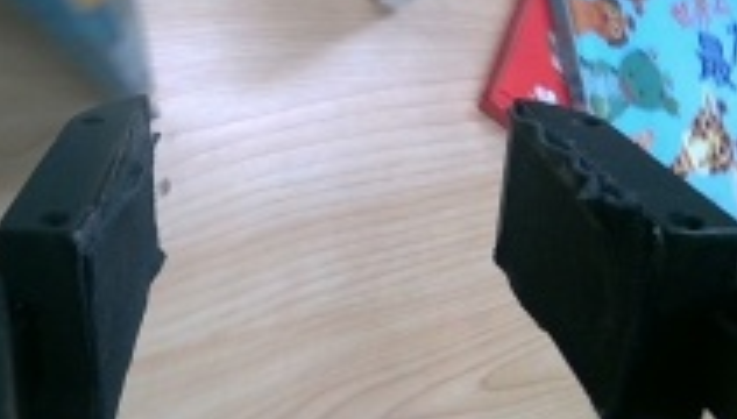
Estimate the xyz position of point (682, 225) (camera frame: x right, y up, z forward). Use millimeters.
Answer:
(30, -1, 80)

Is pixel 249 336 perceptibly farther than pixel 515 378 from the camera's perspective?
No

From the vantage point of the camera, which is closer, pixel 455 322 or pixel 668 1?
pixel 455 322

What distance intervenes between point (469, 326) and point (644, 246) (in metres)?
0.25

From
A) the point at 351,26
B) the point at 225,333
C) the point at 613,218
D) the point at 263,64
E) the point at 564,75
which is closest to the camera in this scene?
the point at 613,218

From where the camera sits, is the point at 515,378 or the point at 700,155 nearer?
the point at 515,378

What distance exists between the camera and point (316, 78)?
30.3 cm

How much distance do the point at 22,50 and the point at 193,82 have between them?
62 millimetres

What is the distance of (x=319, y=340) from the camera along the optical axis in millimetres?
287

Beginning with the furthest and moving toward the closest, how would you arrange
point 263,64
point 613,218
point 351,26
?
point 351,26
point 263,64
point 613,218

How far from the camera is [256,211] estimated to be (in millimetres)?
280

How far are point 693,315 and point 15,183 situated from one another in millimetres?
212

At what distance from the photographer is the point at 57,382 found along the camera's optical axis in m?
0.08

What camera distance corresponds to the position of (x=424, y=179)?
0.33m

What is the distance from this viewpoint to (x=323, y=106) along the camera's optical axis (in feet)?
0.99

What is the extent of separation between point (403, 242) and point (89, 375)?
241mm

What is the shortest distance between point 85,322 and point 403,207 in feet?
0.81

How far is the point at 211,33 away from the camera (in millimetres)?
280

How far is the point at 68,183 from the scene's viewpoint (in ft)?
0.26

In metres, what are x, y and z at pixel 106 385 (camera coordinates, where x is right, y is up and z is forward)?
(-0.029, -0.019, 0.081)

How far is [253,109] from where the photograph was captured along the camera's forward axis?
0.28m

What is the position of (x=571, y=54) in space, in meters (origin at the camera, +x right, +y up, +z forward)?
(0.091, 0.072, 0.360)

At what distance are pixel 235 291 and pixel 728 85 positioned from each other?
0.29 metres
